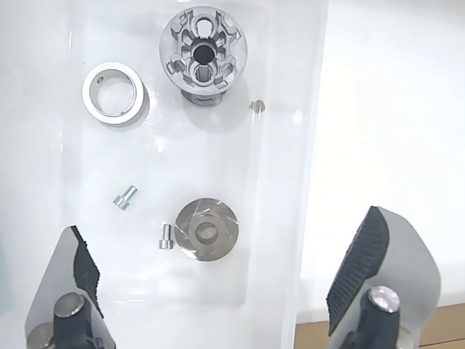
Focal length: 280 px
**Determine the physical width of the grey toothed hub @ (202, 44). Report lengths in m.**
Approximately 0.060 m.

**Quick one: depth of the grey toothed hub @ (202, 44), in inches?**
Roughly 7.2 in from the viewpoint.

